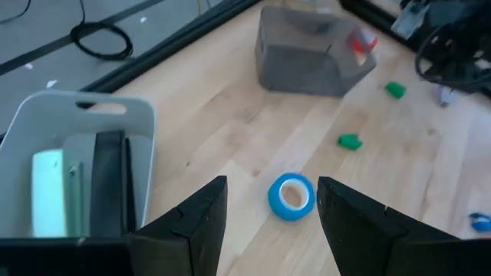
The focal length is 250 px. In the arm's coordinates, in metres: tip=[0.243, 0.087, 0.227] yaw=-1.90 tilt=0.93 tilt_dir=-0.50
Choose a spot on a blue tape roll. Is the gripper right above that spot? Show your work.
Blue tape roll: at (291, 195)
Going straight down, the gripper lands at: (213, 256)
Error right in the image ≈ 0.107 m
Error up in the image ≈ 0.084 m
Image right, in the arm's axes = (cos(yaw), sin(yaw)) = (cos(-1.90), sin(-1.90)) = (-0.323, -0.946)
Image up, in the arm's axes = (-sin(yaw), cos(yaw)) = (0.946, -0.323)
Move = error right × image right + error up × image up = 0.107 × (-0.323, -0.946) + 0.084 × (0.946, -0.323) = (0.045, -0.128) m
New position = tip + move = (0.243, 0.087) + (0.045, -0.128) = (0.288, -0.041) m
Distance to move = √(0.045² + (-0.128)²) = 0.136 m
Lined up (within 0.02 m)? 0.136 ≥ 0.02, so no
